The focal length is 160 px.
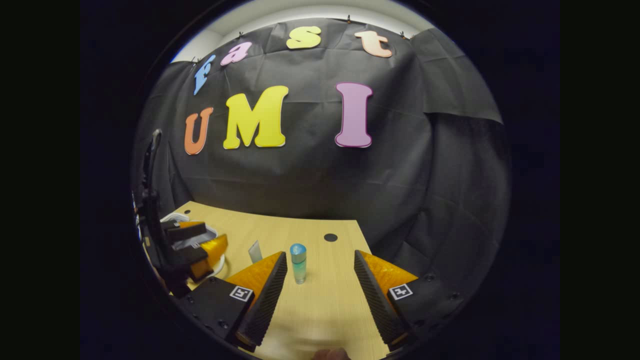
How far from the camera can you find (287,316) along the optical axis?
12.05 inches

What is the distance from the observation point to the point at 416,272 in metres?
0.763

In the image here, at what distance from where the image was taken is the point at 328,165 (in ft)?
2.385

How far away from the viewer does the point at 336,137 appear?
67.2cm

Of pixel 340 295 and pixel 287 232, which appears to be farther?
pixel 287 232

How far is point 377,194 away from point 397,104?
1.696 feet

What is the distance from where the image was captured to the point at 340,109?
0.622m

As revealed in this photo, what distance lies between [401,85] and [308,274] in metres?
1.019

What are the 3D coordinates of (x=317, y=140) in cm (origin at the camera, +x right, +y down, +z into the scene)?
(-0.3, -27.0, 68.0)

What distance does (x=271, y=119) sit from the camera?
658mm

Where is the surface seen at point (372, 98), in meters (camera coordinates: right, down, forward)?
(0.244, -0.493, 0.593)

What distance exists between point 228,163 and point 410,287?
902 millimetres

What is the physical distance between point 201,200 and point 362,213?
3.209 feet

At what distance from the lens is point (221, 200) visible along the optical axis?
0.846 m

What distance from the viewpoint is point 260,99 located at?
62.0 cm

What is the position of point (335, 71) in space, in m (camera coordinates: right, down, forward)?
(0.079, -0.646, 0.551)

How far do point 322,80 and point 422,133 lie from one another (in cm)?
56.1

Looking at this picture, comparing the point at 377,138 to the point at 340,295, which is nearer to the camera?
the point at 340,295

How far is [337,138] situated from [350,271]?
1.967 feet

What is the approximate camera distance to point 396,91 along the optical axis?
57.9cm
